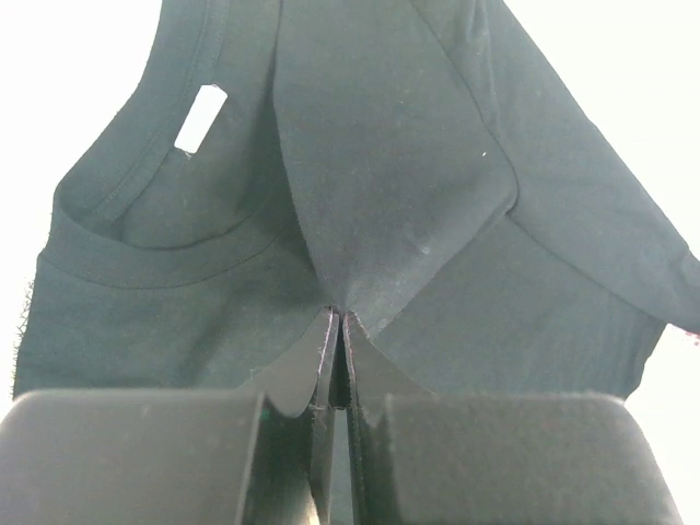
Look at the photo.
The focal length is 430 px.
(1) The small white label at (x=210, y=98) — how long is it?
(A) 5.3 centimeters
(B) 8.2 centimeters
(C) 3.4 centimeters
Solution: (C)
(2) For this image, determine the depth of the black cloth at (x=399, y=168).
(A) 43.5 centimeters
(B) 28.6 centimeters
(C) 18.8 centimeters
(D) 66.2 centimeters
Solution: (B)
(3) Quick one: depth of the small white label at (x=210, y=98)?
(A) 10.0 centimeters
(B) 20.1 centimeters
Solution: (B)
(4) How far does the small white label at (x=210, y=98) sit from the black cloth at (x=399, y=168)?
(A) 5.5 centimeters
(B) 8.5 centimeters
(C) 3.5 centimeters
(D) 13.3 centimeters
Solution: (D)
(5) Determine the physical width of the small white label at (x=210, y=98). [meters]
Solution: 0.011 meters.
